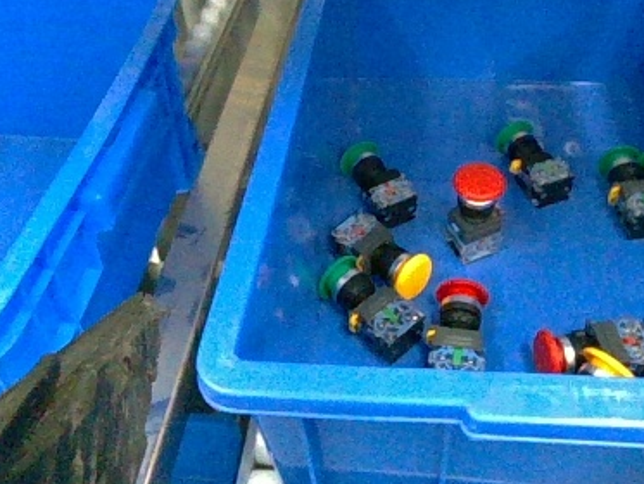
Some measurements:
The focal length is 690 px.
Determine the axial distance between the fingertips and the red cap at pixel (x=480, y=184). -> 356 mm
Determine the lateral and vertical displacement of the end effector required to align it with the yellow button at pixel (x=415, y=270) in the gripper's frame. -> right: 25 mm, down: 249 mm
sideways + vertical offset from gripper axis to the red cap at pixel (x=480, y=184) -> right: 73 mm, down: 196 mm
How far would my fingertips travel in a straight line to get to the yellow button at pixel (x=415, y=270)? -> 409 mm
